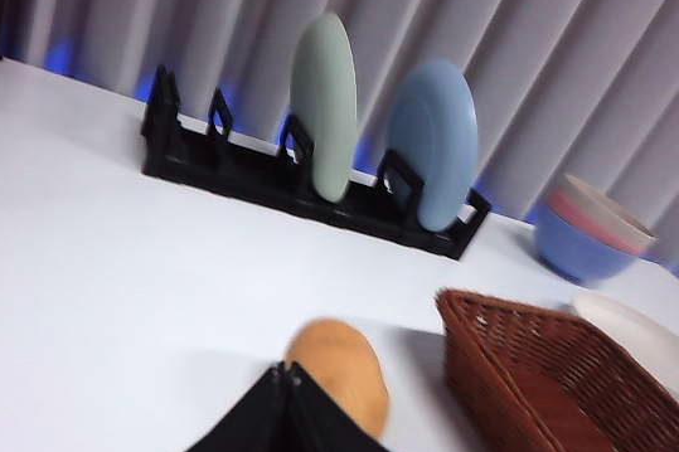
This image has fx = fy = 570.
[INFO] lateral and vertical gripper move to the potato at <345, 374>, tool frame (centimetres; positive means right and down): [+3.3, +9.2]
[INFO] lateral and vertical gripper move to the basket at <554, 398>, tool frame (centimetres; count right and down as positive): [+22.9, +20.4]
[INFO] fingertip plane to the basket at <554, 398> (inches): 11.9
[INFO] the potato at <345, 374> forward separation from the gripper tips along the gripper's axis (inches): 6.1
